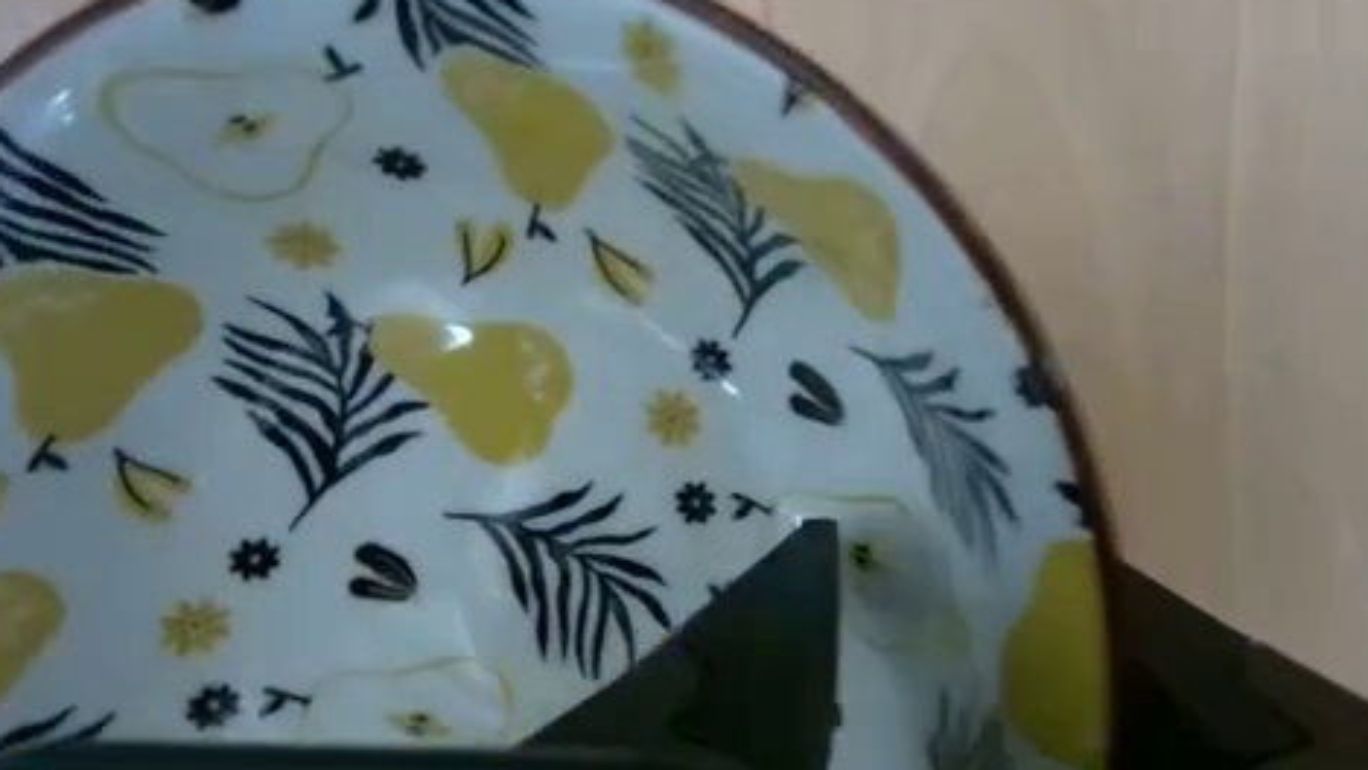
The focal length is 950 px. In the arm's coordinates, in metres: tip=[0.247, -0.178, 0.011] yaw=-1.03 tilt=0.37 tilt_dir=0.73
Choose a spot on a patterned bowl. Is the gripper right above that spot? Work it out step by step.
Patterned bowl: pixel (430, 290)
Going straight down, the gripper lands at: (896, 537)
Offset right in the image ≈ -0.058 m
Offset up in the image ≈ 0.034 m
Image right, in the arm's axes = (cos(yaw), sin(yaw)) = (cos(-1.03), sin(-1.03)) = (0.515, -0.857)
Image up, in the arm's axes = (-sin(yaw), cos(yaw)) = (0.857, 0.515)
Move = offset right × image right + offset up × image up = -0.058 × (0.515, -0.857) + 0.034 × (0.857, 0.515) = (-0.001, 0.067) m
Goal = tip + move = (0.247, -0.178) + (-0.001, 0.067) = (0.246, -0.111) m
Length of the move = √((-0.001)² + 0.067²) = 0.067 m
Lined up (within 0.02 m)? 0.067 ≥ 0.02, so no
